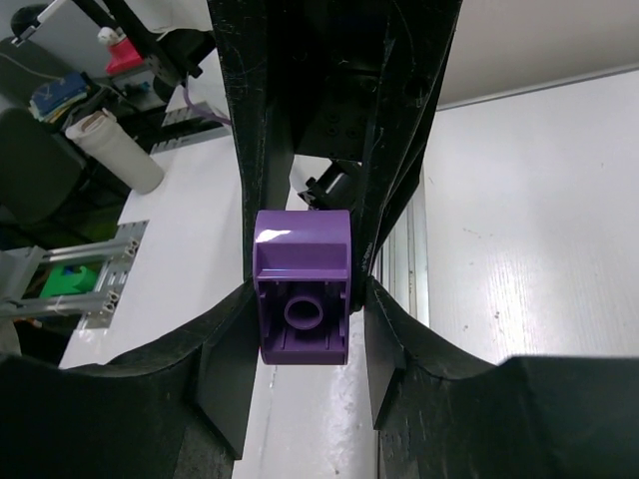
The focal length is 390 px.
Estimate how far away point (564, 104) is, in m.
0.618
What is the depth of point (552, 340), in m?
0.451
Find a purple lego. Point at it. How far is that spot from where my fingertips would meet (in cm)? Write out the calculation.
Where the fingertips would meet: at (312, 287), depth ~ 14.9 cm
Purple lego: at (303, 246), depth ~ 12.9 cm
Forward = object depth - fingertip depth = 12.9 - 14.9 = -2.0 cm
Right of the fingertips ~ -0.2 cm
Down from the fingertips ~ -1.6 cm
Total distance = sqrt(forward**2 + right**2 + down**2) = sqrt((-2.0)**2 + (-0.2)**2 + (-1.6)**2) = 2.6 cm
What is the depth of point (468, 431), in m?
0.040
